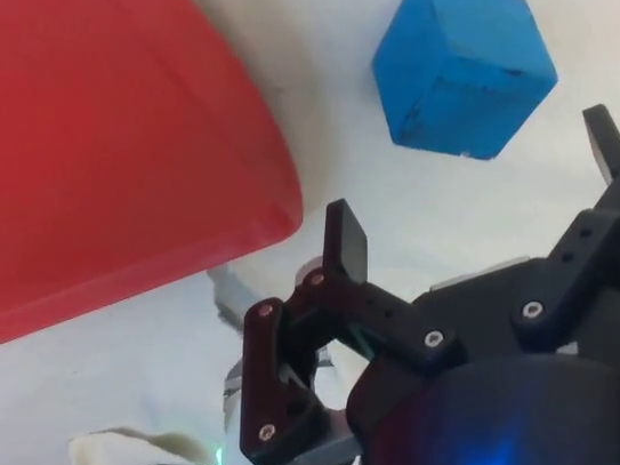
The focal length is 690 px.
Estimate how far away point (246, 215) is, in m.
0.38
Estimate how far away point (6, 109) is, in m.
0.29
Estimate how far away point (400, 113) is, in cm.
27.7
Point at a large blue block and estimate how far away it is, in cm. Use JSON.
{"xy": [463, 66], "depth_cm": 25.2}
